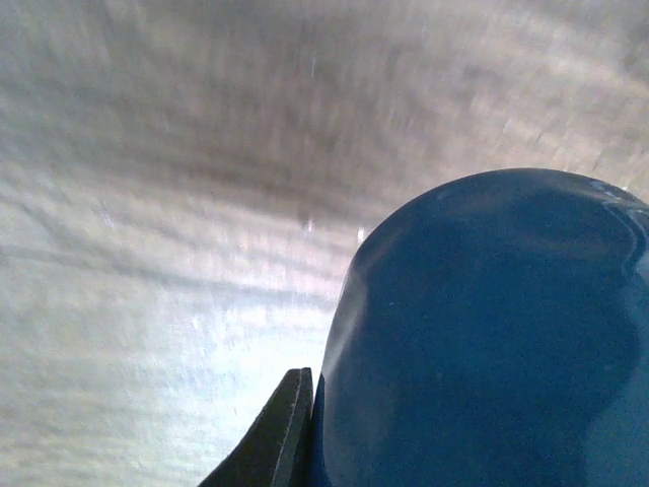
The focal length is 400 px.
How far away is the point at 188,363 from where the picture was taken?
0.17 metres

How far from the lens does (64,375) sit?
0.512 feet

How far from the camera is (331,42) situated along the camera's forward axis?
6.26 inches

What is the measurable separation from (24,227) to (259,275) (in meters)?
0.09

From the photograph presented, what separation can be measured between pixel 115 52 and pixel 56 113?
2.9 centimetres

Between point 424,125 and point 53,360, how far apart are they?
7.21 inches

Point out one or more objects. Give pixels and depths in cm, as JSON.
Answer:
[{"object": "mug", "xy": [487, 335], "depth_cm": 6.6}]

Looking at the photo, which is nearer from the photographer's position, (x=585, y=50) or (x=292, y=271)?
(x=292, y=271)

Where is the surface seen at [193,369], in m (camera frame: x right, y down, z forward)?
(-0.059, 0.054, 0.173)

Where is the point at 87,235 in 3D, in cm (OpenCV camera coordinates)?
(-9.0, -0.4, 14.7)

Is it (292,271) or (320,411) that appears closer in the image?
(320,411)

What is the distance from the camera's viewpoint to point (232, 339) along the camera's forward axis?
17.5 cm

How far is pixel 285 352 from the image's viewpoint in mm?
185

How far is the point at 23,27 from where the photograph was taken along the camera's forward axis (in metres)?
0.13

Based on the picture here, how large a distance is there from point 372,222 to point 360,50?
0.241ft

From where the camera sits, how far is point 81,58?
0.439ft

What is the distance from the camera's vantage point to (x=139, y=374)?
16.6cm

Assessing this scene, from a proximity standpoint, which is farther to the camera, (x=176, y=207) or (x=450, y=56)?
(x=450, y=56)
